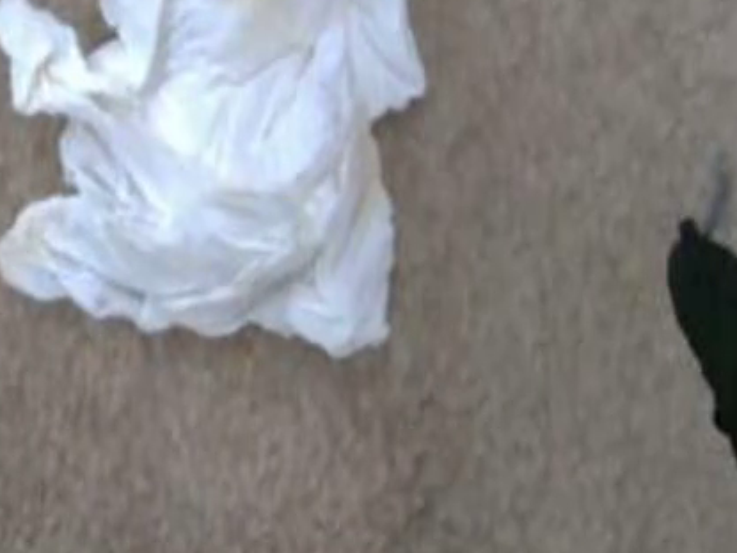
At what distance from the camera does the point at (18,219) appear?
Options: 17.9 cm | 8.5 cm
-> 17.9 cm
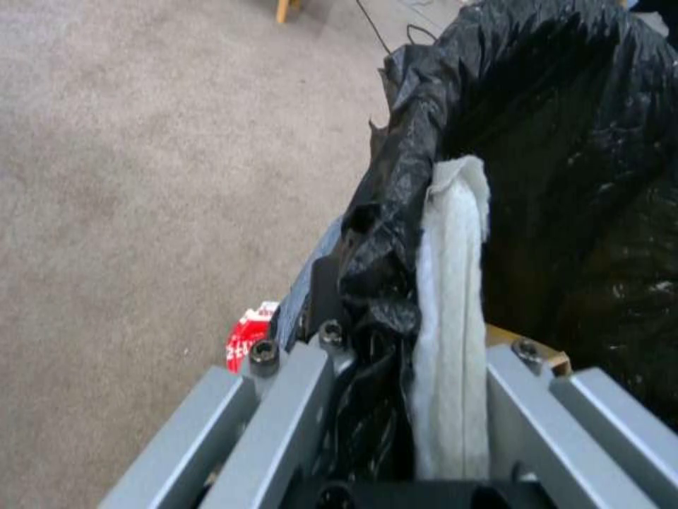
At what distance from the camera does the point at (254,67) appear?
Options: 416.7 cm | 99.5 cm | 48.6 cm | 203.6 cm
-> 99.5 cm
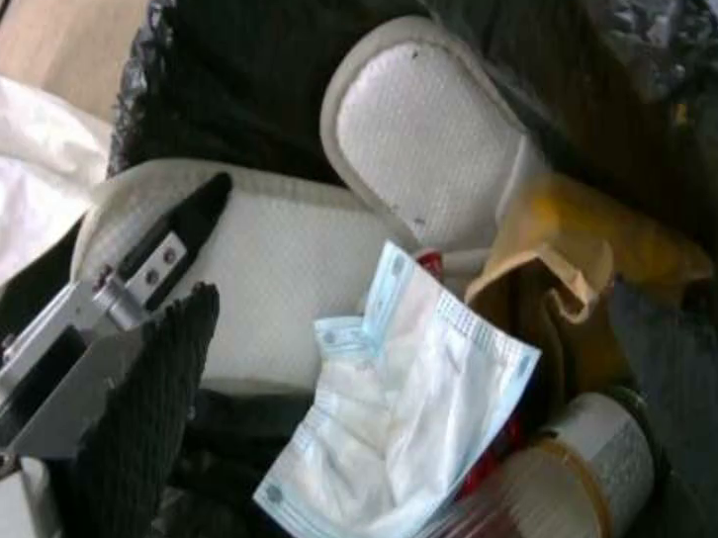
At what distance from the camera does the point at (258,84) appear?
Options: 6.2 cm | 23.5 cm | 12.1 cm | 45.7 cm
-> 23.5 cm
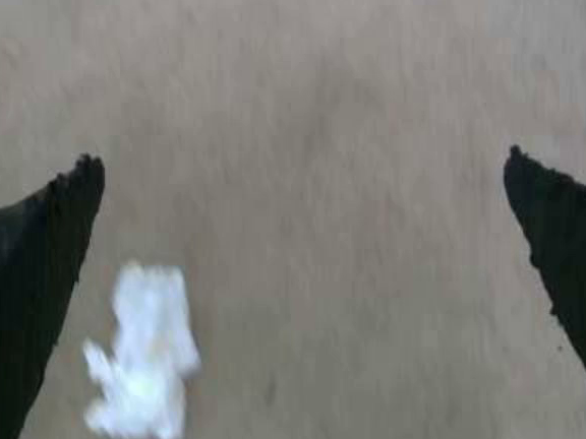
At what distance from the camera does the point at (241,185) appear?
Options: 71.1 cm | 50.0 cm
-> 50.0 cm
